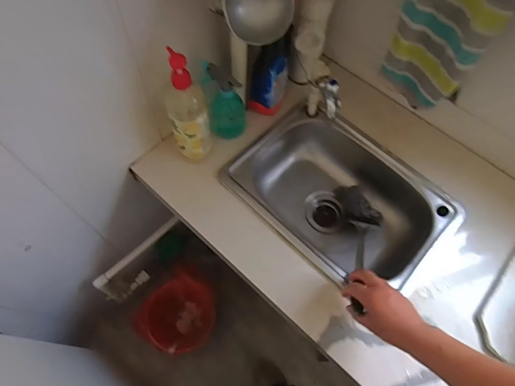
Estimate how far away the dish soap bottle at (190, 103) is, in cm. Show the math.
Edge pixels: (168, 46), (200, 159)
Real size ≈ 23.4 cm
Size in the image = √((200 − 168)² + (159 − 46)²) = 117 px
Focal length ≈ 340 px
Depth = focal length × real size ÷ size in the image = 340 × 23.4 ÷ 117 = 68.0 cm
